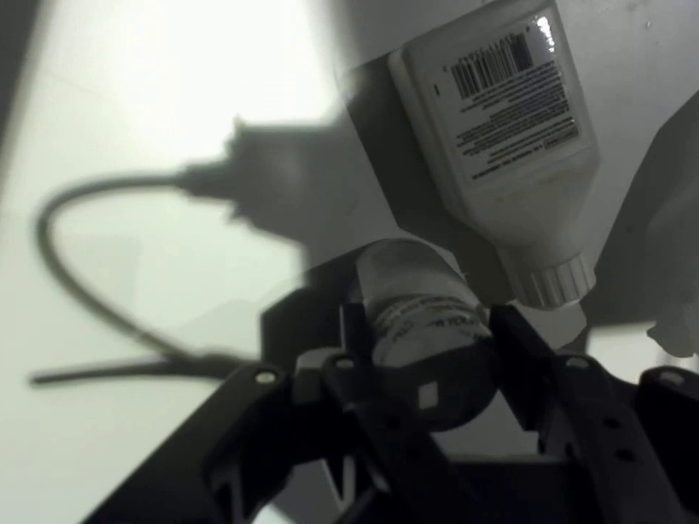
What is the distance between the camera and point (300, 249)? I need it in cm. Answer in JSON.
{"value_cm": 23.0}
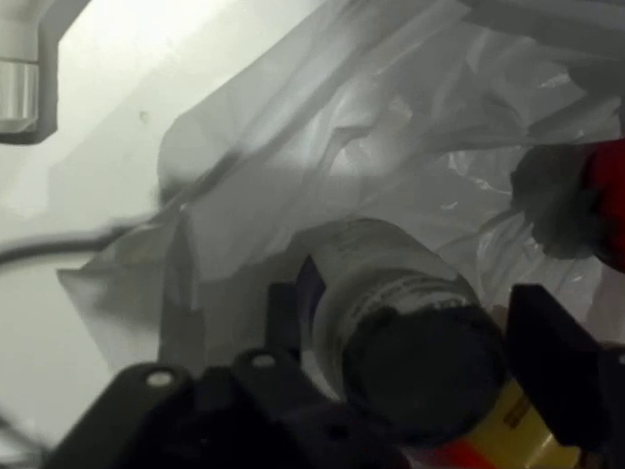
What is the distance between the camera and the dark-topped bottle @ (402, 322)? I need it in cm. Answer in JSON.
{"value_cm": 15.3}
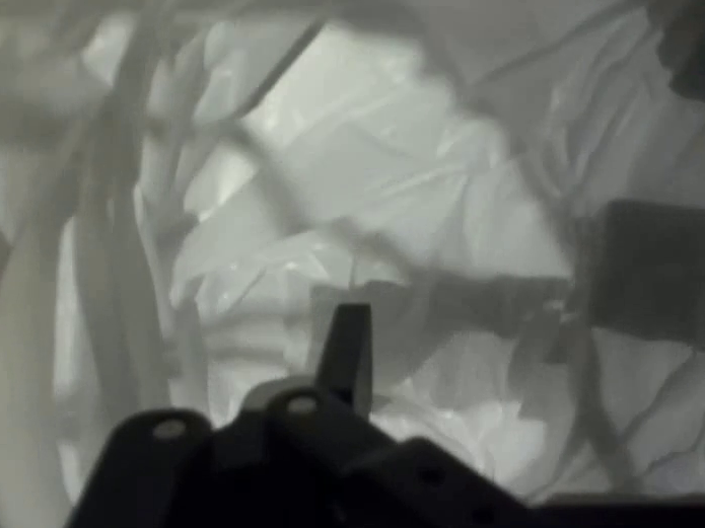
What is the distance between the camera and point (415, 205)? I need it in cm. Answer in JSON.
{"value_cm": 16.7}
